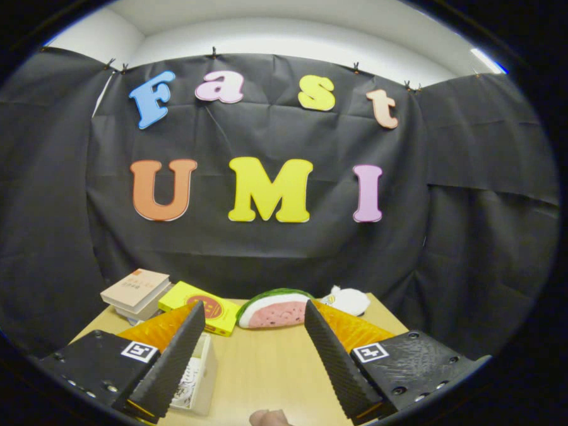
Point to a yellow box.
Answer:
(211,305)

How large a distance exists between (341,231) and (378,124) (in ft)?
2.190

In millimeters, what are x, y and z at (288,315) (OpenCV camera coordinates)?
(24, 386, 594)

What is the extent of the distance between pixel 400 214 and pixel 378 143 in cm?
42.8

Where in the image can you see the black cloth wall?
[42,205]

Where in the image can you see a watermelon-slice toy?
(274, 310)

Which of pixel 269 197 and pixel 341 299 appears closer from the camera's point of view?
pixel 341 299

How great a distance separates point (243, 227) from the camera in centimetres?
84.3

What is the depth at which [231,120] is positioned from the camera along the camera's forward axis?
783mm

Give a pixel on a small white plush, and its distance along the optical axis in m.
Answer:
(348,300), 0.649 m

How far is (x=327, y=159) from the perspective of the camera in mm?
873

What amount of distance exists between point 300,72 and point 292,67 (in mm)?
57

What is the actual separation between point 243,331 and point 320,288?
475mm

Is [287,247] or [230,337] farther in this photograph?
[287,247]

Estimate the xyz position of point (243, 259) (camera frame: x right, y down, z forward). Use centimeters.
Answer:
(-17.4, 23.2, 84.9)

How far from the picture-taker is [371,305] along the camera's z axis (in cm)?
73.6

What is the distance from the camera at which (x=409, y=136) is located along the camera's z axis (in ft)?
2.936

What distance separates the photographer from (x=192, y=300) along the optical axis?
587mm

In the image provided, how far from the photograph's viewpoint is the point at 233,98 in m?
0.771

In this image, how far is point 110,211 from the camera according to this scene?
68.9cm

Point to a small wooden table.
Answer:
(262,368)

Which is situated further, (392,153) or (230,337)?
(392,153)
